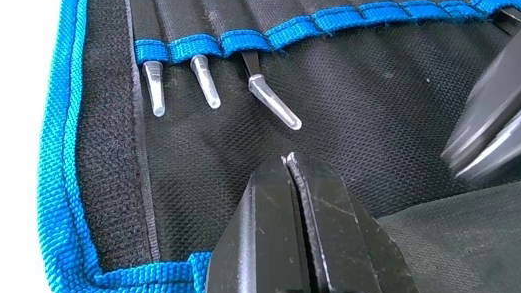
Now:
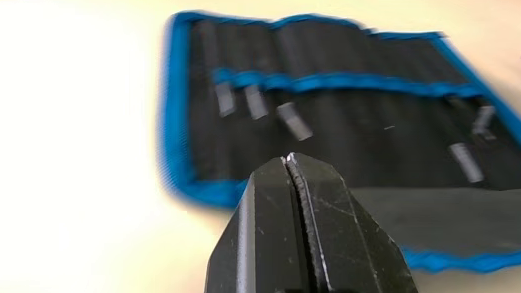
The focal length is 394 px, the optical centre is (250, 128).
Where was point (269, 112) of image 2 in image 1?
[233, 93]
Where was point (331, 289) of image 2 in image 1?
on the gripper
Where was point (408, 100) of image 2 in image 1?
[446, 29]
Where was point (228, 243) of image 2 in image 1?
on the gripper
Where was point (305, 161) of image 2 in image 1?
on the gripper
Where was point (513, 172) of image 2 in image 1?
out of view
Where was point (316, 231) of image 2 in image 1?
on the gripper
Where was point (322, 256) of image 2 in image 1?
on the gripper
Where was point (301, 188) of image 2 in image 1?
on the gripper
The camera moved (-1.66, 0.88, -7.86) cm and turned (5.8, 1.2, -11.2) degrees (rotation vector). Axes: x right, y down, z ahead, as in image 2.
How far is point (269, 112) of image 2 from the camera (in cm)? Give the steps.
In image 1: (233, 93)
Lens distortion: small
Corrected for the turn = (233, 93) rotated by (-5.8, -1.2, 11.2) degrees = (228, 129)
Disparity in x = 228 − 269 = -41 px
Pixels from centre = 228 − 250 = -22 px
Depth = (focal length × move right − pixels from centre × move ahead) ÷ disparity = (394 × (-1.66) − (-22) × (-7.86)) ÷ (-41) = (-654.04 − 172.92) ÷ (-41) = -826.96 ÷ (-41) = 20.2 cm
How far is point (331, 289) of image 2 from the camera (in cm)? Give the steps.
In image 1: it moves with the camera, so can't triangulate
Depth by eye ≈ 5.6 cm
